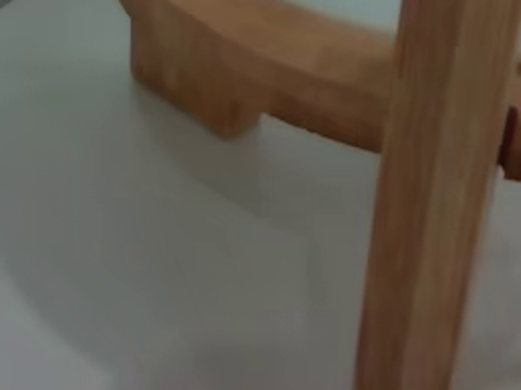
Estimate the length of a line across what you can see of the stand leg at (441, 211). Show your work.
Physical size ≈ 1.4 cm
Opposite edges: (376, 200), (483, 218)
Apparent size = √((483 − 376)² + (218 − 200)²) = 109 px
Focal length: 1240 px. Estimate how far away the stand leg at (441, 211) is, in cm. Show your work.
Depth = focal length × physical size / apparent size = 1240 × 1.4 / 109 = 15.9 cm
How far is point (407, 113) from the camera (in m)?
0.157
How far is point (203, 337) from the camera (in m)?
0.280
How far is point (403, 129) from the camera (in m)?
0.159
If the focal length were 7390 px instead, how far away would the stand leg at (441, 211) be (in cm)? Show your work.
Depth = focal length × physical size / apparent size = 7390 × 1.4 / 109 = 94.9 cm
